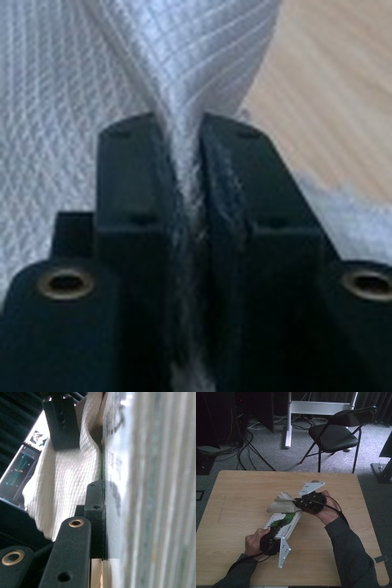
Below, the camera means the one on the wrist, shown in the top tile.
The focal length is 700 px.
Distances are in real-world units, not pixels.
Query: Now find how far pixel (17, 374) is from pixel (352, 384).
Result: 1.2 inches.
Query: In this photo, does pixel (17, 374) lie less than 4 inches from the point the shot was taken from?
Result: Yes.
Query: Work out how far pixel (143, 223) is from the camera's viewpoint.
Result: 3.2 inches.
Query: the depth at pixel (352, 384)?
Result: 2.6 inches.
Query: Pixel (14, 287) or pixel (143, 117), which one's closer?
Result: Pixel (14, 287).
